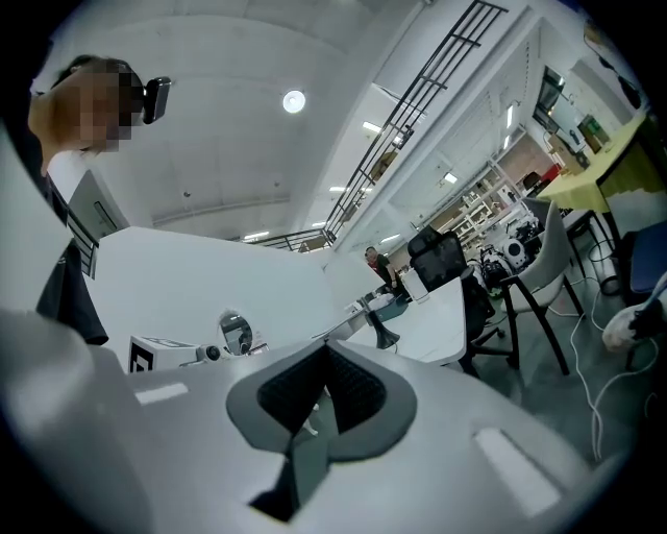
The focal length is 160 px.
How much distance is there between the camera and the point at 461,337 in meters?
0.284

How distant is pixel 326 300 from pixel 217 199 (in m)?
4.883

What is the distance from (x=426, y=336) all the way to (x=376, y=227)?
4.391 m

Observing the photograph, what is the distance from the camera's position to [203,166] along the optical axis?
326.8 cm

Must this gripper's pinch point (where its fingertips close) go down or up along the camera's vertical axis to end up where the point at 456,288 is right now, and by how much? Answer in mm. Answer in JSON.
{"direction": "down", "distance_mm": 63}

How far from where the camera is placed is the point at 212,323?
171.2 centimetres

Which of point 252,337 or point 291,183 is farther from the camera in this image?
point 291,183

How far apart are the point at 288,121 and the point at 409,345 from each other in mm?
5152

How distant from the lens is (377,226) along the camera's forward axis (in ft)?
14.680

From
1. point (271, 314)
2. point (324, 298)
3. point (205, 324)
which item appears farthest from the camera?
point (324, 298)

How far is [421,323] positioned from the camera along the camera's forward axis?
1.743ft

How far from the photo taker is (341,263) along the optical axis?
55.0 centimetres

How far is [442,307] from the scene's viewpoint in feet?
1.789

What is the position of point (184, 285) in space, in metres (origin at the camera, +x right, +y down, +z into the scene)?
(-2.004, 0.297, 1.713)

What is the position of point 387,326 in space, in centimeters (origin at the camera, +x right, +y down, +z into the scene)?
(29.0, 32.6, 75.8)

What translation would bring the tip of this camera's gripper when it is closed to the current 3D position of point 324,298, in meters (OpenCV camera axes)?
(-0.102, 0.570, 2.656)

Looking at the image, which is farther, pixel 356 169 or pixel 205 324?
pixel 356 169

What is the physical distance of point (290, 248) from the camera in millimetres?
4796

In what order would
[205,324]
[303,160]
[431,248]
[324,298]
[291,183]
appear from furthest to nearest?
1. [291,183]
2. [303,160]
3. [324,298]
4. [205,324]
5. [431,248]

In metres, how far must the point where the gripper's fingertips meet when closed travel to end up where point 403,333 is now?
0.572

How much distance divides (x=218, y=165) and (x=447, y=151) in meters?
5.717

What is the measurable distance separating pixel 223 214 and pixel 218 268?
12.960 ft

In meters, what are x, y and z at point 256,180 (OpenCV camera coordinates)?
(-2.396, -2.686, 4.532)

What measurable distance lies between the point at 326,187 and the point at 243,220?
3.390 metres

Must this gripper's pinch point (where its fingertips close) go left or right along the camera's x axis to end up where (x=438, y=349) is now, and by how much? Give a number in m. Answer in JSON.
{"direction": "right", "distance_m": 0.260}

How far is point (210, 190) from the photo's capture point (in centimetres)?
396.4

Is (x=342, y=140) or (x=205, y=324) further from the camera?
(x=342, y=140)
